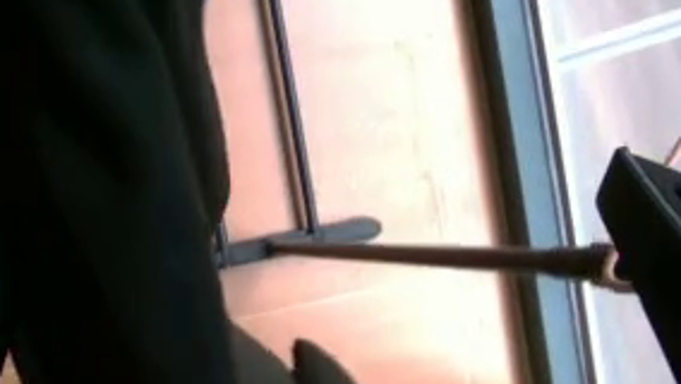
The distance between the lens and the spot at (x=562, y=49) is 145.0cm.
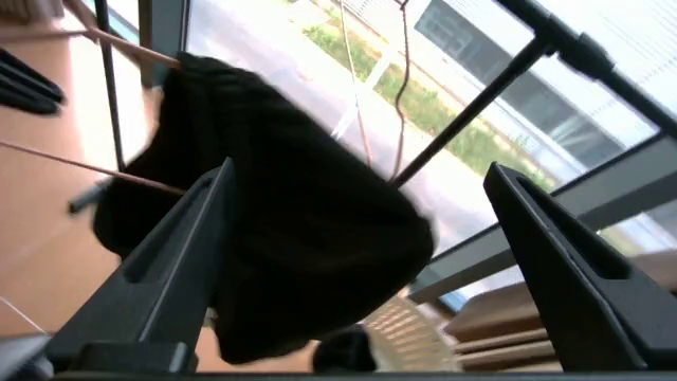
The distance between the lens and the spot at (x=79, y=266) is 103.8cm.
